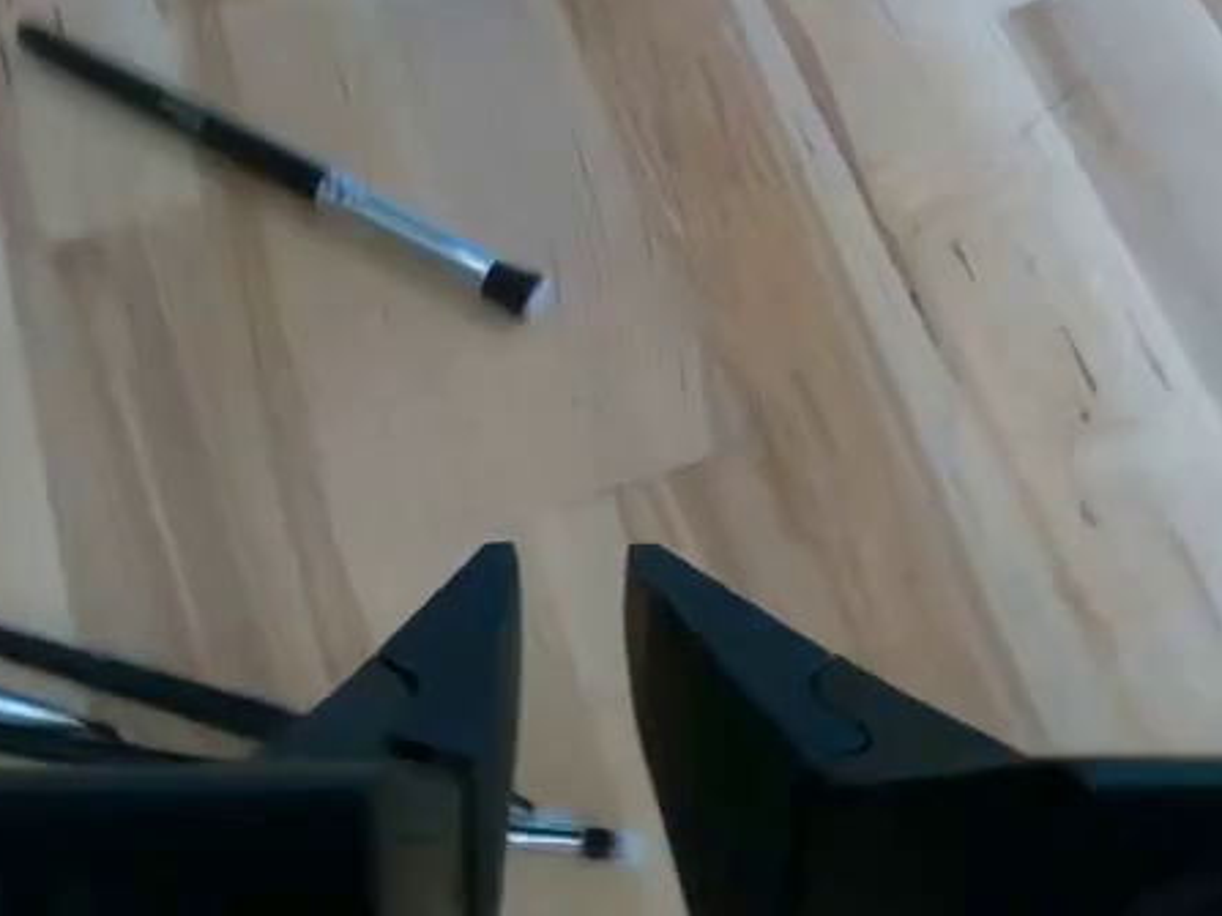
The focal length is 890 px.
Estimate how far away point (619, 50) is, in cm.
19.6
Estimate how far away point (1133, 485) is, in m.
0.166
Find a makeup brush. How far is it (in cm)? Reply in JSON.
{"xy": [518, 288], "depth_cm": 17.8}
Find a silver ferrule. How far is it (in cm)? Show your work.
Location: (348, 195)
Edge pixels: (324, 184), (488, 272)
Apparent size = sqrt((488 - 324)**2 + (272 - 184)**2) = 186 px
True size ~ 4.1 cm
Distance = focal length * true size / apparent size = 890 * 4.1 / 186 = 19.6 cm
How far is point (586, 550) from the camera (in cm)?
16.6
